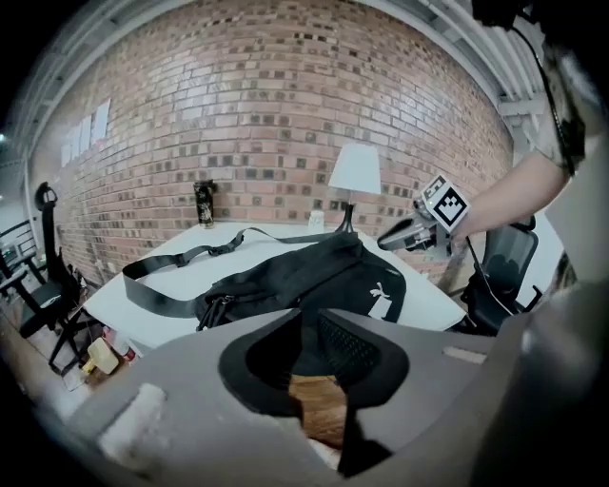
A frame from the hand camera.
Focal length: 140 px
Tell me: the spot at (379,258) or the spot at (398,170), which is nearer the camera?
Answer: spot at (379,258)
distance camera the spot at (370,149)
In centimetres, please. No need to be exact. Digits only.
Answer: 45
Where in the image do you see a dark can, and how far from the camera (in centimetres)?
Answer: (204,204), 53 cm
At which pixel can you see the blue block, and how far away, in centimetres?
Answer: not in this picture
